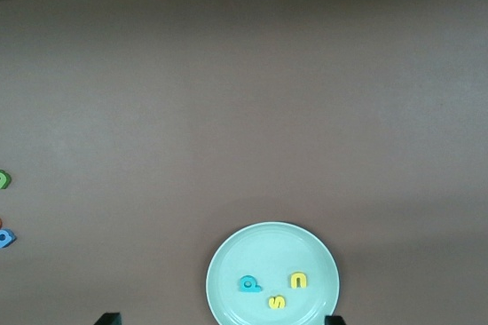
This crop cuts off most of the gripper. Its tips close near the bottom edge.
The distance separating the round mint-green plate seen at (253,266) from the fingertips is 367 mm.
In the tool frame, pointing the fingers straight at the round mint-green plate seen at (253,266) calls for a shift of 21 mm right and 88 mm down.
